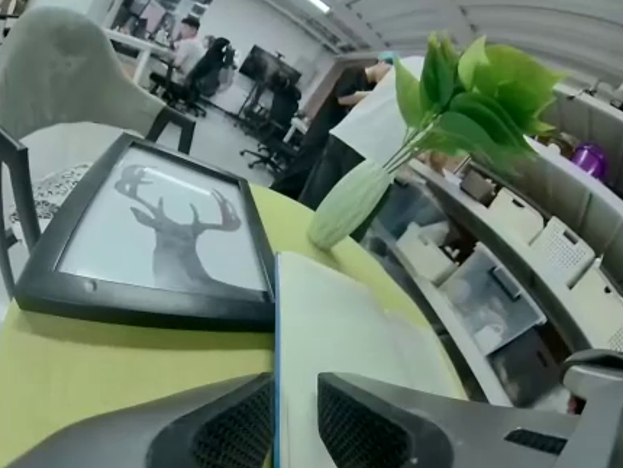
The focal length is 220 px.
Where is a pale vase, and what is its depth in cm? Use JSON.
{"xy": [361, 189], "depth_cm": 23.9}
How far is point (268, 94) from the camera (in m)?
4.088
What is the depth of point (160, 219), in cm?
14.1
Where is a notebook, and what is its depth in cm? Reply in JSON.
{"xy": [316, 341], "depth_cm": 14.1}
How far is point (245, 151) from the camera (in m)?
2.698
